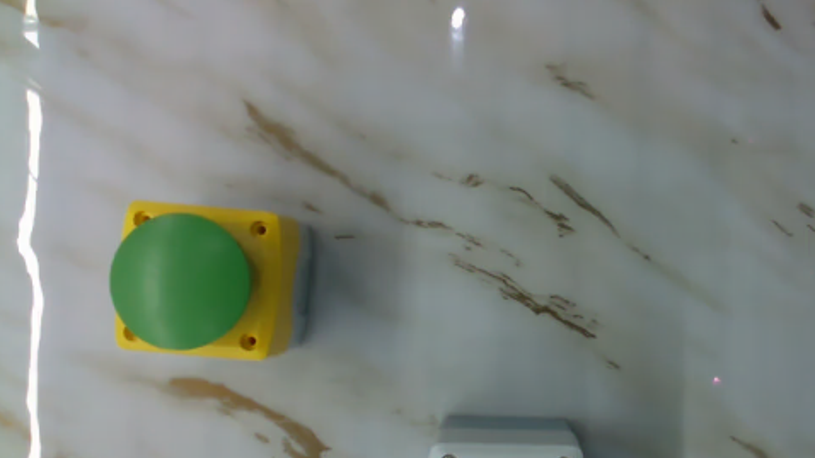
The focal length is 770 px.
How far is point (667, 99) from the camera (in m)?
0.427
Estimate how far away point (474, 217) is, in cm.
42.5
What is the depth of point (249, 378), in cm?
42.2
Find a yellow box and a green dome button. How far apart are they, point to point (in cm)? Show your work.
Yellow box: at (266, 234), depth ≈ 35.9 cm
Green dome button: at (179, 274), depth ≈ 33.4 cm
Difference in the image plane ≈ 3.5 cm
Depth difference = 35.9 - 33.4 = 2.5 cm
Total distance = sqrt(difference in the image plane^2 + depth difference^2) = sqrt(3.5^2 + 2.5^2) = 4.3 cm
